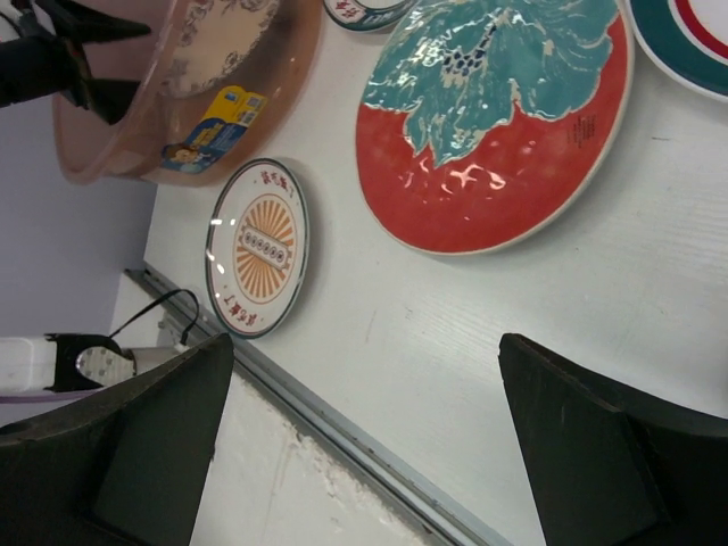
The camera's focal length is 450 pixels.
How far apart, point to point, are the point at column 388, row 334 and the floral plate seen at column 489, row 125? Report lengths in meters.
around 0.181 m

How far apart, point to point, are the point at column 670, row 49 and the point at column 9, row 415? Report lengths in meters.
around 0.957 m

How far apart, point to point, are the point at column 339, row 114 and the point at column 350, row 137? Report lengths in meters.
around 0.032 m

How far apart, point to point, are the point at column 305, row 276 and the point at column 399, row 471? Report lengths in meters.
around 0.204 m

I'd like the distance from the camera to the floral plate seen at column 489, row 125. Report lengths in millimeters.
around 316 mm

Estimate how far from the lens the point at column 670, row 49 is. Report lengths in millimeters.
around 239 mm

